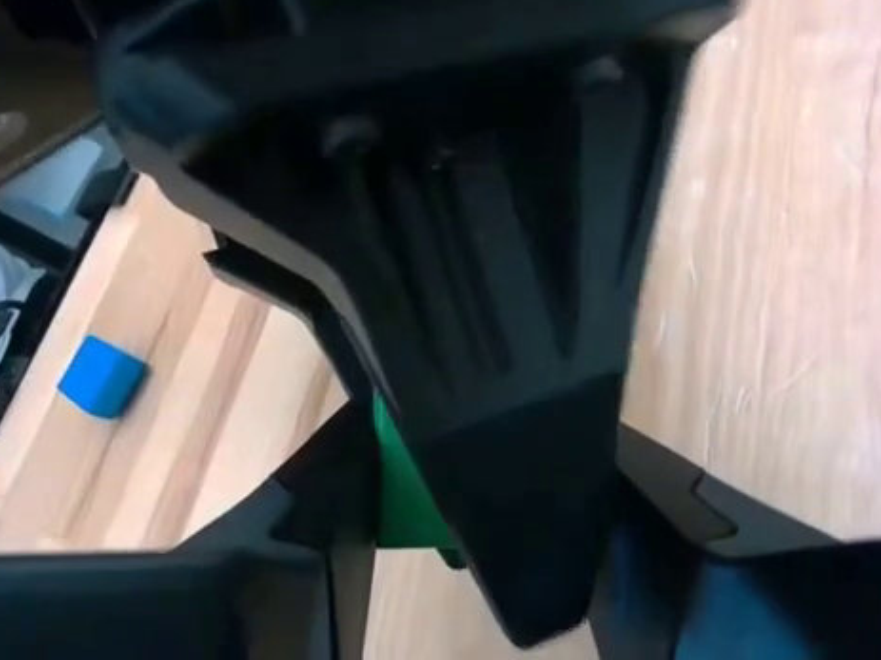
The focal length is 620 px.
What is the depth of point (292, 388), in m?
0.240
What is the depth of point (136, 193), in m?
0.386
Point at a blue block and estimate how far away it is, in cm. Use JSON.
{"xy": [103, 375], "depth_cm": 27.4}
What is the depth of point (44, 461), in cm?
30.5
